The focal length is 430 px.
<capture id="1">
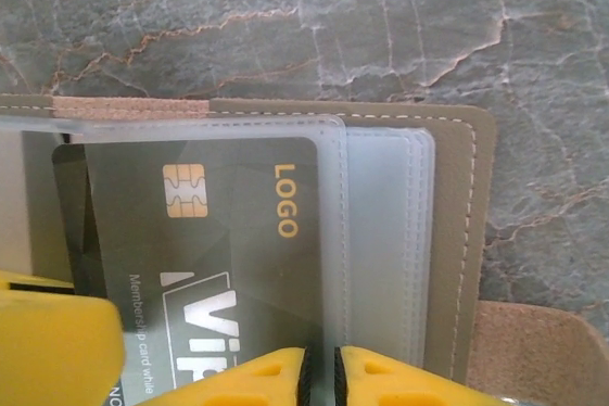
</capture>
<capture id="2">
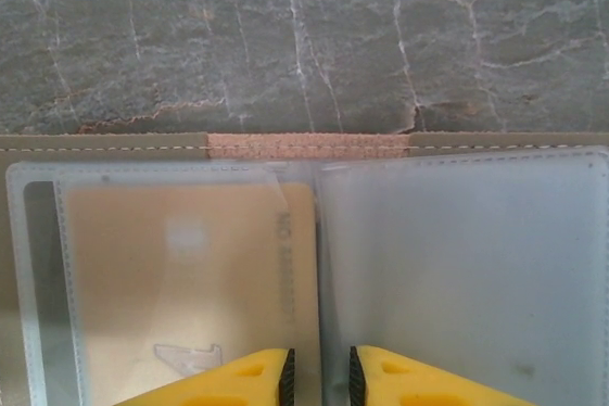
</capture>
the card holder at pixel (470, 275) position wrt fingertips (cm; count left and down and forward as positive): (-3, -2, +0)
